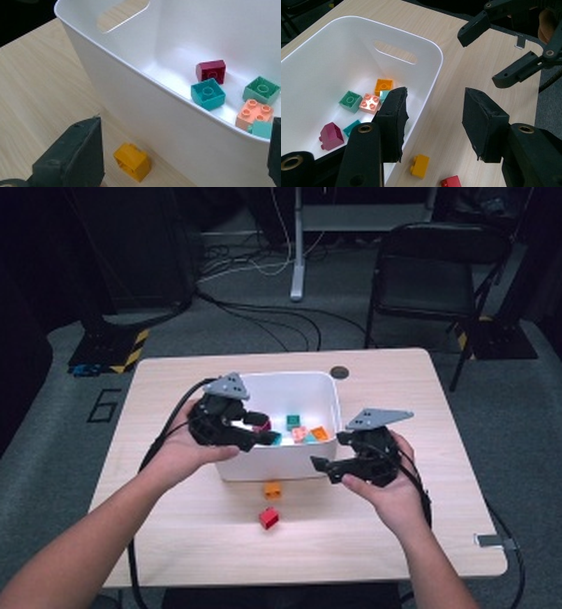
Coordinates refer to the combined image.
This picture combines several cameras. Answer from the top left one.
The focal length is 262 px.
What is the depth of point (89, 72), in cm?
27.5
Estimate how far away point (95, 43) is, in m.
0.200
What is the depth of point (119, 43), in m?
0.333
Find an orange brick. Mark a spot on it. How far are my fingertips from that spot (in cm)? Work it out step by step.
Where the fingertips would meet: at (183, 131), depth ≈ 11.2 cm
Orange brick: at (132, 162), depth ≈ 26.6 cm
Ahead = object depth - fingertip depth = 26.6 - 11.2 = 15.4 cm
Right of the fingertips ≈ -4.0 cm
Down from the fingertips ≈ 4.1 cm
Distance = √(ahead² + right² + down²) = √(15.4² + (-4.0)² + 4.1²) = 16.4 cm
